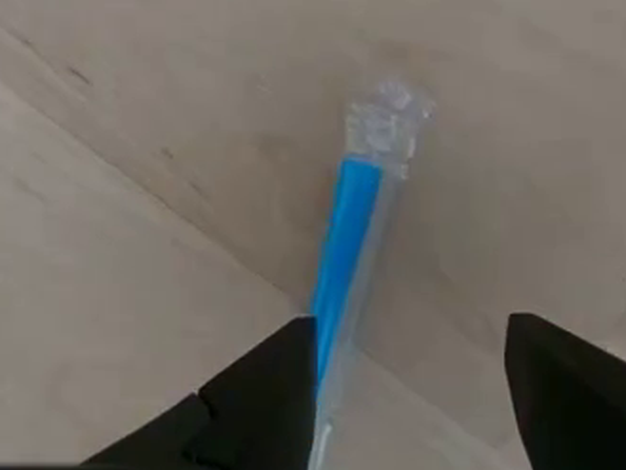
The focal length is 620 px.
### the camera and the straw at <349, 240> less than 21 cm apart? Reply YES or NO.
YES

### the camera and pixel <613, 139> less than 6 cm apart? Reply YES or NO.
NO

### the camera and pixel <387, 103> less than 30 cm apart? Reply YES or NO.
YES

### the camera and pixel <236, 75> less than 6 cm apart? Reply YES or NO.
NO

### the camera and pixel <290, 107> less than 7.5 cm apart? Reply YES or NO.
NO

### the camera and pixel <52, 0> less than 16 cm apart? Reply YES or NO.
YES

